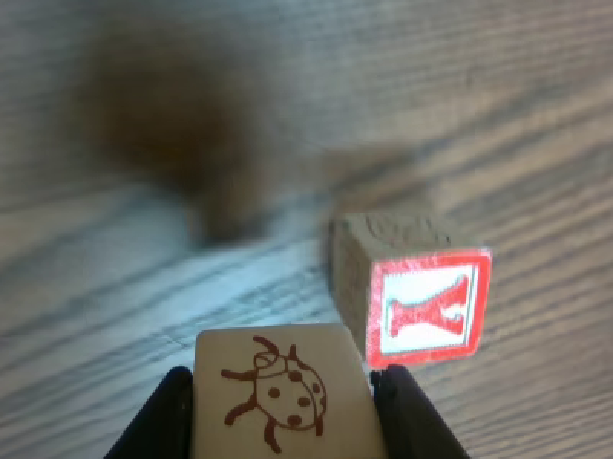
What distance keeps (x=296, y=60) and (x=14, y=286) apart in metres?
0.093

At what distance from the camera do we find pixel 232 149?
0.124 meters

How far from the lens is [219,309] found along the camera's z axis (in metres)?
0.142

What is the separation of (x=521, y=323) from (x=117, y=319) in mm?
128

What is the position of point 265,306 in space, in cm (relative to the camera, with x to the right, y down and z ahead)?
(-1.2, 2.2, 14.4)

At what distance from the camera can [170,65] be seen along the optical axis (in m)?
0.113

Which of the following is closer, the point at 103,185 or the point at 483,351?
the point at 103,185

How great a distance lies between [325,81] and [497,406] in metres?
0.131

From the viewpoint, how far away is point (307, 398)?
0.085m

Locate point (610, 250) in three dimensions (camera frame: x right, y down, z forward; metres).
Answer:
(0.097, 0.007, 0.164)

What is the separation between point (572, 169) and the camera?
14.9cm

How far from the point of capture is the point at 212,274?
0.448 feet

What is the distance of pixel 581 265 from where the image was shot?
164 millimetres

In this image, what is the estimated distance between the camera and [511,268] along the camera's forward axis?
0.519 feet

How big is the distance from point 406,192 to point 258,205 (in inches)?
1.64

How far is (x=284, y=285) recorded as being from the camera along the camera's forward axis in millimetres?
143

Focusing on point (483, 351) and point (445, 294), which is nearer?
point (445, 294)

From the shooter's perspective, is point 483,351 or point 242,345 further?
point 483,351

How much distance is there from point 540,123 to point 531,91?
0.010 meters

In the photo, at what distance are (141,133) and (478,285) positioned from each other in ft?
0.289

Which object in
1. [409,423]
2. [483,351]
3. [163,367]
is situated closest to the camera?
[409,423]

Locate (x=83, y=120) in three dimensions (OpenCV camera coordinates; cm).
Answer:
(-5.3, -2.6, 11.4)

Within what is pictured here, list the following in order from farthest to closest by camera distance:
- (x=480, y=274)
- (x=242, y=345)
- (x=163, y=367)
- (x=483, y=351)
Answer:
1. (x=483, y=351)
2. (x=163, y=367)
3. (x=480, y=274)
4. (x=242, y=345)
